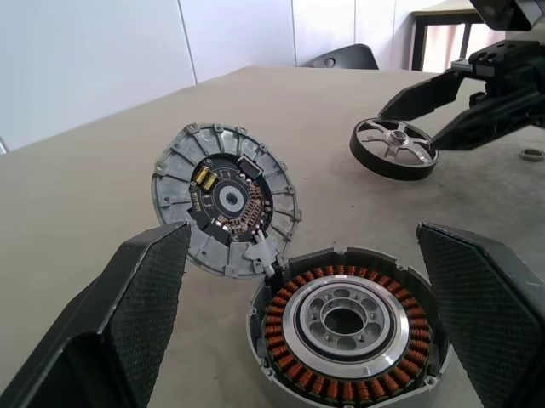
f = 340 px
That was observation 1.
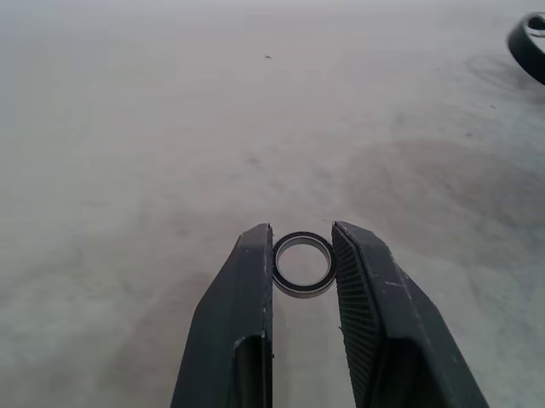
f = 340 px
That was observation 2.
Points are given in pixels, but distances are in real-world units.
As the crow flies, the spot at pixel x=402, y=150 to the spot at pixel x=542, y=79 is 127mm.
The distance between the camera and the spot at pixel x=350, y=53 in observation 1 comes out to 1028mm.
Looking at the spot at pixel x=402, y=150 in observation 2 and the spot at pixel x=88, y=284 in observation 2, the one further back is the spot at pixel x=402, y=150 in observation 2.
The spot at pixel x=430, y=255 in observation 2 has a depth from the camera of 134mm.
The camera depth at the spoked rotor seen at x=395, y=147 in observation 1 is 295mm.
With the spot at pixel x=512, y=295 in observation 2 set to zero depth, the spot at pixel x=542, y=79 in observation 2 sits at 98mm.
